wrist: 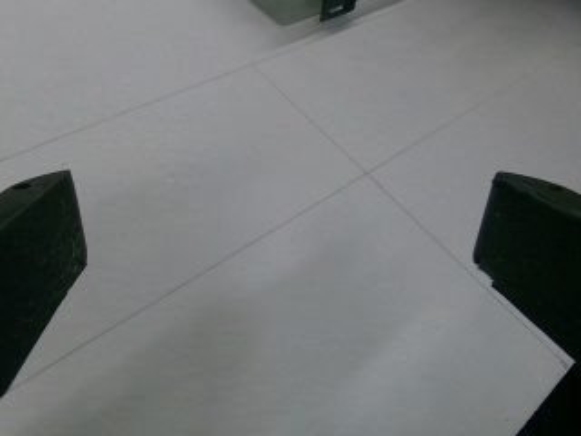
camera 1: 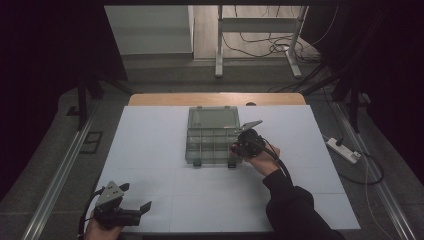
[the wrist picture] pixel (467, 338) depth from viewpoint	16 cm
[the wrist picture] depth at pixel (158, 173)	17 cm
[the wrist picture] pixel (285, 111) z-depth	21 cm
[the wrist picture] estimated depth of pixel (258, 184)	18 cm
